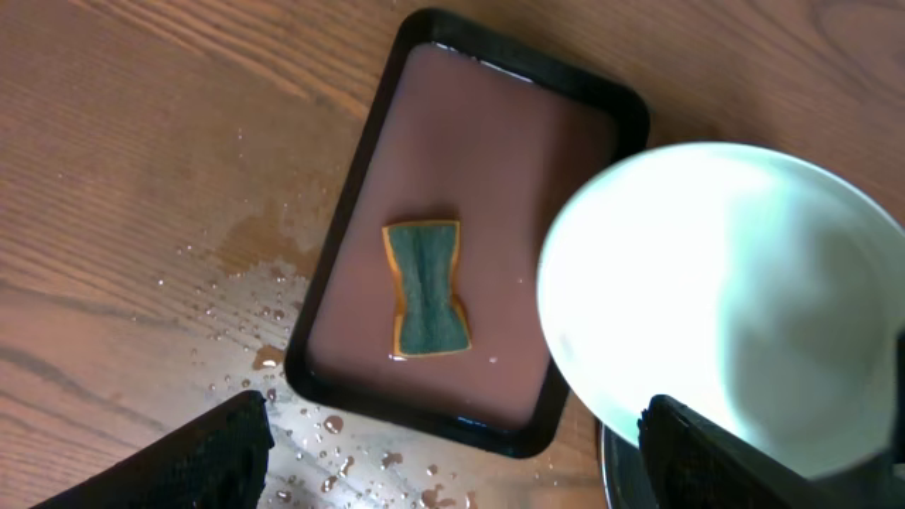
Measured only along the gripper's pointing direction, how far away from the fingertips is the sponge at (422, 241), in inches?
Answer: 8.4 inches
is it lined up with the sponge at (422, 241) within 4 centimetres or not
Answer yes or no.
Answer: no
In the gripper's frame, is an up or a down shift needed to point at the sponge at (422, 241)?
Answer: down
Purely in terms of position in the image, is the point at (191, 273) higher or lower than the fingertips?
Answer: higher
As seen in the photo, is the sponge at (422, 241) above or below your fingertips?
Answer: above
